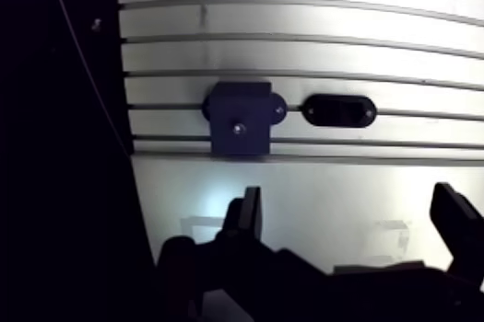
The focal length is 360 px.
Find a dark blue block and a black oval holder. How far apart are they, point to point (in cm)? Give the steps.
Dark blue block: pixel (239, 120), depth ≈ 42.8 cm
Black oval holder: pixel (339, 110), depth ≈ 48.1 cm
Offset across the image ≈ 13.2 cm
Depth offset = 48.1 − 42.8 = 5.3 cm
Distance = √(offset across the image² + depth offset²) = √(13.2² + 5.3²) = 14.2 cm
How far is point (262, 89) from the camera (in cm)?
44.7
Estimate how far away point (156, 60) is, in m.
0.459
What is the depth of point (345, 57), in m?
0.463
